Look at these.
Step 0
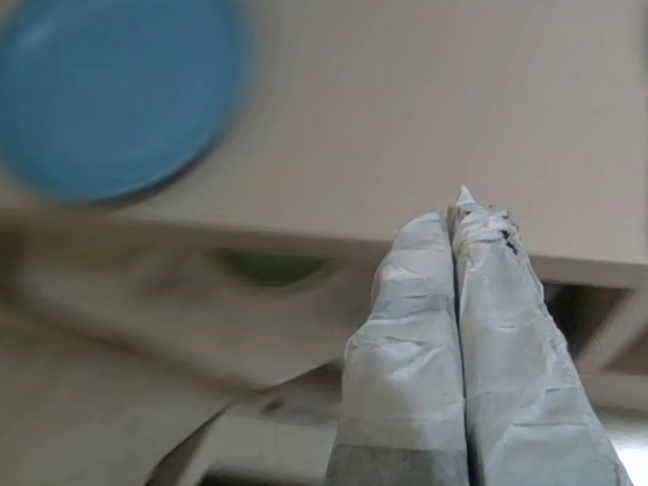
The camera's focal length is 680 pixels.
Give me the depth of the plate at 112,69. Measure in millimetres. About 493 mm.
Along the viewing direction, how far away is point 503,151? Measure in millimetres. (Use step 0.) Depth: 402 mm.
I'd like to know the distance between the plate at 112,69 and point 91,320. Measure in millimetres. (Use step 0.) Just about 559 mm.
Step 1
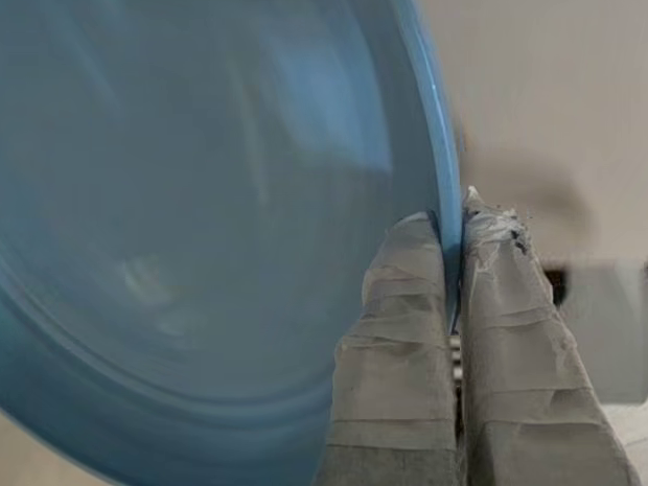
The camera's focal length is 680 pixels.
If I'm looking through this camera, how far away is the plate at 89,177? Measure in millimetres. About 223 mm from the camera.
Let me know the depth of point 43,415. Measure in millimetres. I'd say 218 mm.
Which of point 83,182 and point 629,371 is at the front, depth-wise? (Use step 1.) Point 83,182 sits closer.
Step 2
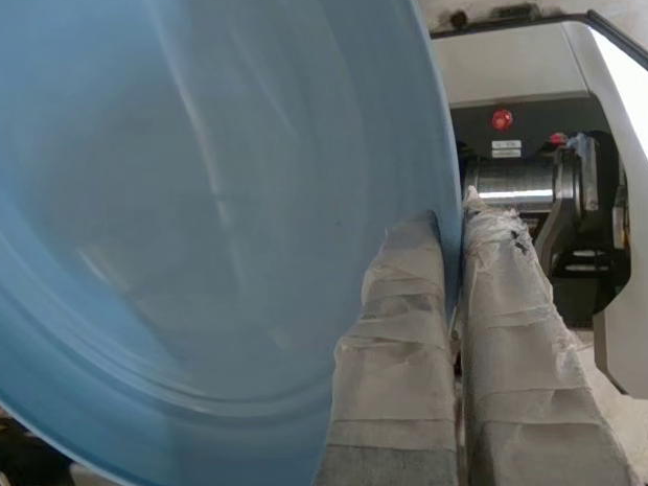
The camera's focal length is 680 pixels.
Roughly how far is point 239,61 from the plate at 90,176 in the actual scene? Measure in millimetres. Approximately 68 mm.
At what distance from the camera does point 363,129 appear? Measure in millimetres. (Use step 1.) It's roughly 165 mm from the lens.
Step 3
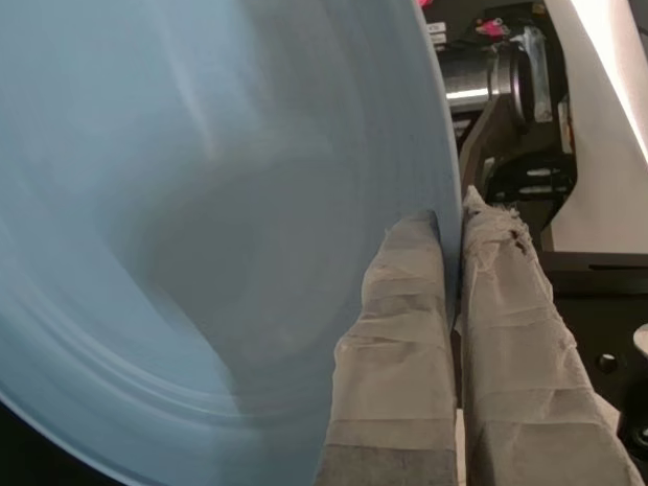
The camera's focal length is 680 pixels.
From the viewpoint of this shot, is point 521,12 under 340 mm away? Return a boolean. False
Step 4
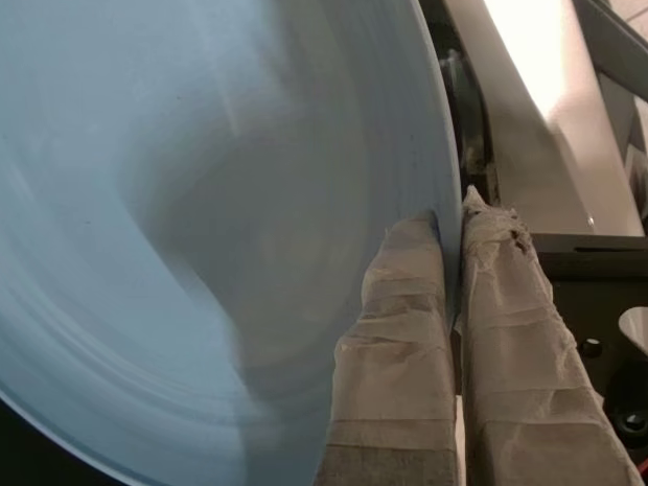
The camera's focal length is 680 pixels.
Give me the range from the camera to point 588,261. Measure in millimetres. Point 588,261 sits about 181 mm away.
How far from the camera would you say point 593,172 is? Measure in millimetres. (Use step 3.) 792 mm from the camera.
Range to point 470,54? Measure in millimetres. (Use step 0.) It's 427 mm away.
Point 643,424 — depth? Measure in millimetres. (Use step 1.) 1359 mm from the camera.
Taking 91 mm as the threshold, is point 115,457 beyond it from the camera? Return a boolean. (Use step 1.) True
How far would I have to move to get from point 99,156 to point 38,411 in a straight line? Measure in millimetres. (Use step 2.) Straight line: 82 mm.
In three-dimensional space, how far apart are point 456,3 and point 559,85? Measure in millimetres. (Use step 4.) I'd say 97 mm.
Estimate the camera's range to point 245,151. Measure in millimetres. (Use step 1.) Estimated at 192 mm.
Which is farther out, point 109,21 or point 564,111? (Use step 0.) I'd go with point 109,21.
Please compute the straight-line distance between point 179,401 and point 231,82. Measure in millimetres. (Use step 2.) Straight line: 102 mm.
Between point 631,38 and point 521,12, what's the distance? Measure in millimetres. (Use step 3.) Roughly 145 mm.
